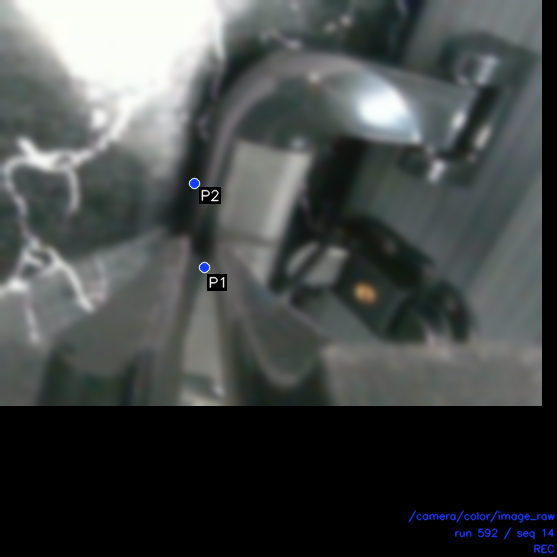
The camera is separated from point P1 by 154mm.
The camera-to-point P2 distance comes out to 153mm.
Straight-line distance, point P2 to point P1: 24mm.
